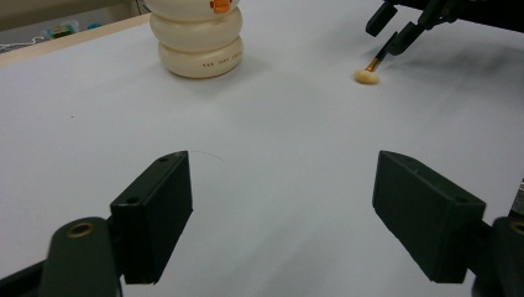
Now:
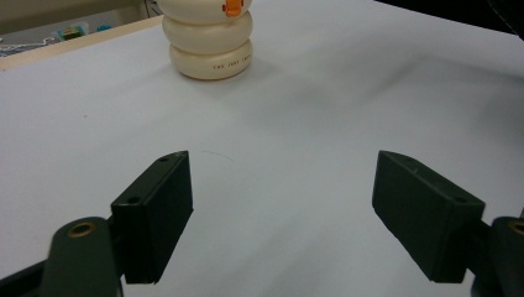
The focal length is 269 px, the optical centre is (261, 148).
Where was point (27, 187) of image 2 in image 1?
out of view
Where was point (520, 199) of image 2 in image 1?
hidden
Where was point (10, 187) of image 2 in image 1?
out of view
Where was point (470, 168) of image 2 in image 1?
hidden
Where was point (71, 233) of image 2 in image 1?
on the gripper
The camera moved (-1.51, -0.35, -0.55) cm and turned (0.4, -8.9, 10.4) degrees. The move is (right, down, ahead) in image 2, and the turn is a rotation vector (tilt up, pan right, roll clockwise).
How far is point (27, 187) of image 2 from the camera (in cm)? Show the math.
Same point in image 1: out of view, so can't triangulate
Depth ≈ 28.9 cm
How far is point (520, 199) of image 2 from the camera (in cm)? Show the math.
Same point in image 1: hidden, so can't triangulate
Depth ≈ 17.2 cm
